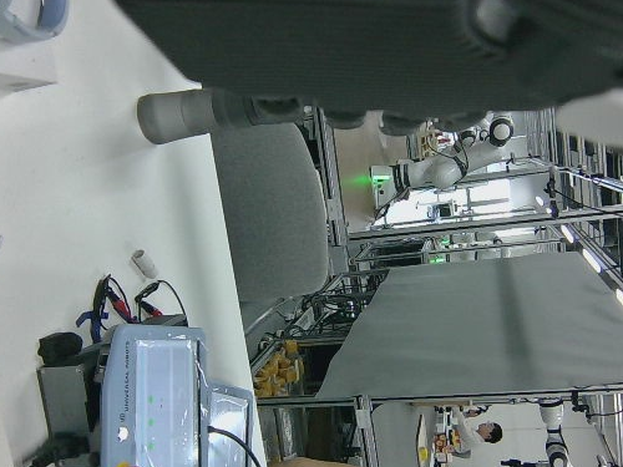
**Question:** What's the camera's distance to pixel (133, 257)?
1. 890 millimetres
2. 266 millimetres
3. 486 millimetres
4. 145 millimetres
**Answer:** 1

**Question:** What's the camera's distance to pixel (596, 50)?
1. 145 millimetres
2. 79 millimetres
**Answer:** 2

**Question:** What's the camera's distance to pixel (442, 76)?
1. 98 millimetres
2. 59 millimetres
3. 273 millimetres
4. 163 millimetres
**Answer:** 1

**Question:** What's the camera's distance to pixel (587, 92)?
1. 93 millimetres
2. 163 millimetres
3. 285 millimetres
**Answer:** 1

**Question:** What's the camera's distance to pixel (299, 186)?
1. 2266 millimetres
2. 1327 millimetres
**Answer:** 2

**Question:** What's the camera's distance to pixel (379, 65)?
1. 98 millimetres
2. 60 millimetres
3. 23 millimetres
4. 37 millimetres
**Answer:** 1

